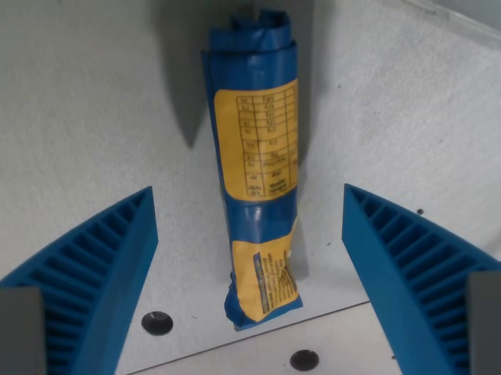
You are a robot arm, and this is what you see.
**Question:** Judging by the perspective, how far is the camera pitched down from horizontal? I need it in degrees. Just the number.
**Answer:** 62

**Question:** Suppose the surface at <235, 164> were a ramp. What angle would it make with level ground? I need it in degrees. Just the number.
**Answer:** 37

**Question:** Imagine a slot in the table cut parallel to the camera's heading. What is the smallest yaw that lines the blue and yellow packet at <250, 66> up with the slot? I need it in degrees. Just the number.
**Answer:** 1

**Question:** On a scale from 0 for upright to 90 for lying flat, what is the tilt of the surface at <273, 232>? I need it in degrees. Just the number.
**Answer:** 76

